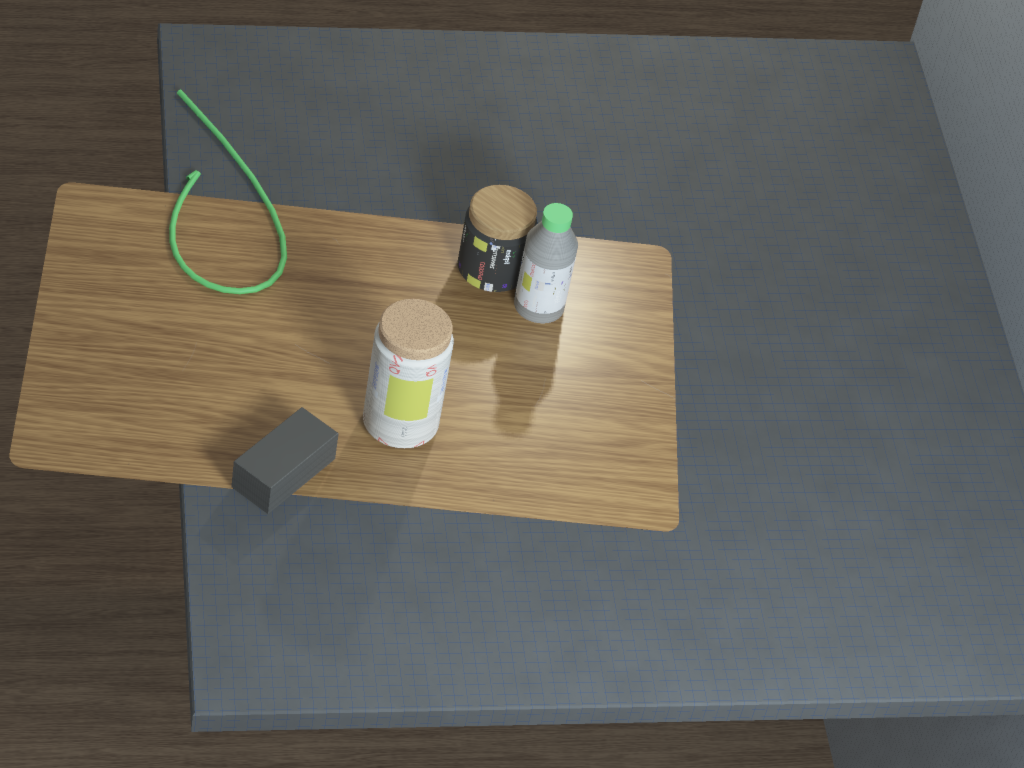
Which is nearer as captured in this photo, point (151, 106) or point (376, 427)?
point (376, 427)

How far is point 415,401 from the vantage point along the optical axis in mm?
2724

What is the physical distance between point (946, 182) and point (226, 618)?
3.390 feet

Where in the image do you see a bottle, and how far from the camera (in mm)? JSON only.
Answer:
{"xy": [547, 266], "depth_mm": 2860}

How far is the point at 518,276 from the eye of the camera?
293.2 centimetres

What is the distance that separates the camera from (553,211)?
2.841m

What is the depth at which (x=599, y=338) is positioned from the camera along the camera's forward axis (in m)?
2.920

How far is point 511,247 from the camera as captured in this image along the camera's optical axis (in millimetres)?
2889

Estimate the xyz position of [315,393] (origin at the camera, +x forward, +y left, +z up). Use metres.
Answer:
(2.816, 0.199, -0.010)

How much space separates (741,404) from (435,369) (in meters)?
0.365

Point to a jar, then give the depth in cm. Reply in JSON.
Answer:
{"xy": [495, 237], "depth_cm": 288.1}

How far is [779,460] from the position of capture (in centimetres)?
284.1

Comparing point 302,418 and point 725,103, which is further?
point 725,103

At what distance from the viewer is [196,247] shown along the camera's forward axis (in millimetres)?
2929

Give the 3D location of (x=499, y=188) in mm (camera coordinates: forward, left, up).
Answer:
(2914, 13, 204)

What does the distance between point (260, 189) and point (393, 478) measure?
1.349 ft

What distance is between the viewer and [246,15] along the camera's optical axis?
4447mm

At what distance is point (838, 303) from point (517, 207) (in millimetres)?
374

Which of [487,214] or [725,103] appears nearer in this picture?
[487,214]
